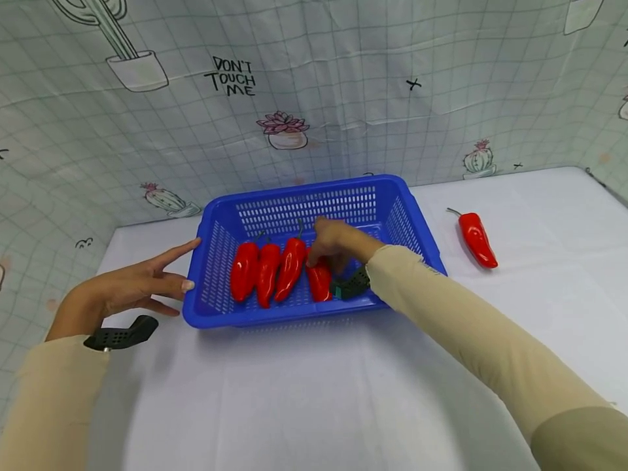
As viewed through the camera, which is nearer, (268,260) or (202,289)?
(202,289)

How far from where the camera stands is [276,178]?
613mm

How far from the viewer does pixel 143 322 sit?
38.5 cm

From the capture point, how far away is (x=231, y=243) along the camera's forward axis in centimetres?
57.5

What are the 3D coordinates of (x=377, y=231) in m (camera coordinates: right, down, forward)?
(0.122, -0.009, 0.605)

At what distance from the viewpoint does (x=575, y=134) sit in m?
0.599

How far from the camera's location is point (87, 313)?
14.29 inches

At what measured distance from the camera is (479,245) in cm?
52.5

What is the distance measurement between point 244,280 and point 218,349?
12.0 cm

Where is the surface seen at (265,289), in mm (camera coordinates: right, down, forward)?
(-76, 95, 509)

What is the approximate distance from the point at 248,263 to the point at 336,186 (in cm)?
21.6

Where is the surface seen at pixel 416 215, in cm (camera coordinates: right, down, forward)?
(15.8, -3.4, 48.5)

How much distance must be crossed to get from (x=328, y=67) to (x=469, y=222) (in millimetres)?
365

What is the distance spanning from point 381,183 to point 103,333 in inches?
18.21

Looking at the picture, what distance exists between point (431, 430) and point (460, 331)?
0.186 m

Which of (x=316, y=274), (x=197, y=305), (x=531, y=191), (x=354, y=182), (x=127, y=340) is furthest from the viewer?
(x=531, y=191)

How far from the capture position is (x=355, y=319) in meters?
0.493

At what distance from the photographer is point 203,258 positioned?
1.574 ft

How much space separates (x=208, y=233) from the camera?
1.681 ft

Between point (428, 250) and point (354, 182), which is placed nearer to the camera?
point (428, 250)

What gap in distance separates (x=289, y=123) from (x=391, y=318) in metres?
0.378

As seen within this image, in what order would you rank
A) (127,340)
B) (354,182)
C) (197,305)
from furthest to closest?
(354,182) > (197,305) > (127,340)

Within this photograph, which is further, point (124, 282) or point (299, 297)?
point (299, 297)
